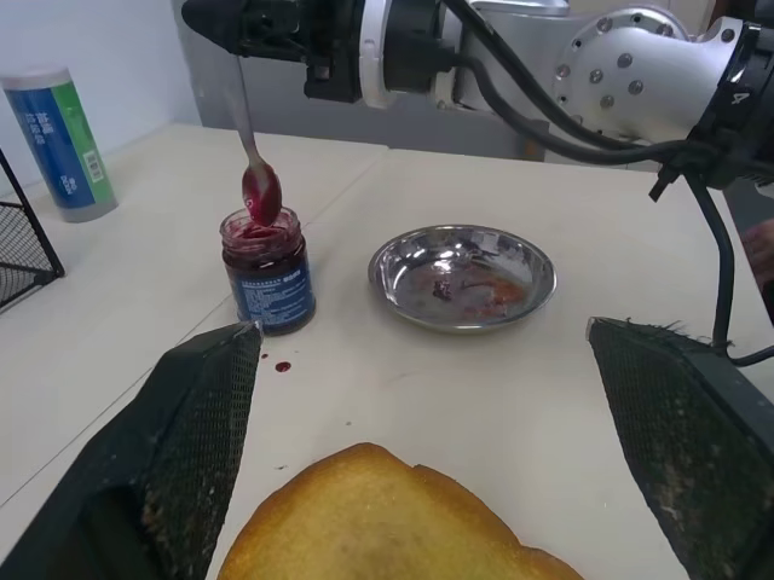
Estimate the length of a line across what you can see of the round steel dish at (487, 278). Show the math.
Physical span: about 13.7 cm
Endpoints: (369, 278), (555, 278)
Apparent span = 555 - 369 = 186 px
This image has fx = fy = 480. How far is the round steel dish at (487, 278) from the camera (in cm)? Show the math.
Distance from the camera = focal length * physical span / apparent span = 480 * 13.7 / 186 = 35.4 cm
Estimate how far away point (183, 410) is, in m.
0.064
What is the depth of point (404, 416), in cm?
28.2
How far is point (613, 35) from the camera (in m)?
0.198
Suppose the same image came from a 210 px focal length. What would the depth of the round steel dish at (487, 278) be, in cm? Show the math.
Distance from the camera = focal length * physical span / apparent span = 210 * 13.7 / 186 = 15.5 cm
